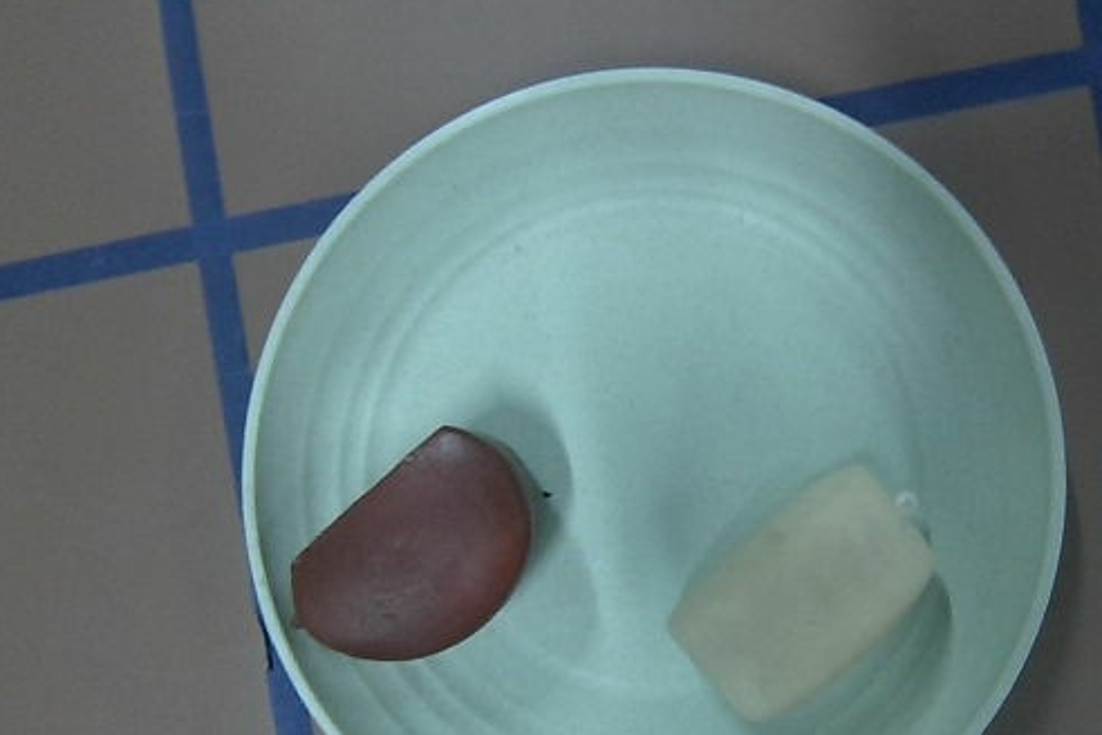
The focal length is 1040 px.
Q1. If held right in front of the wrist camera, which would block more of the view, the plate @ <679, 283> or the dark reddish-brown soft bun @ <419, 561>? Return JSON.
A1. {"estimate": "the plate"}

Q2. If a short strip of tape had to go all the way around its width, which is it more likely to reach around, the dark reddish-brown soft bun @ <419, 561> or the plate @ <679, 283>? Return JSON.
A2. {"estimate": "the dark reddish-brown soft bun"}

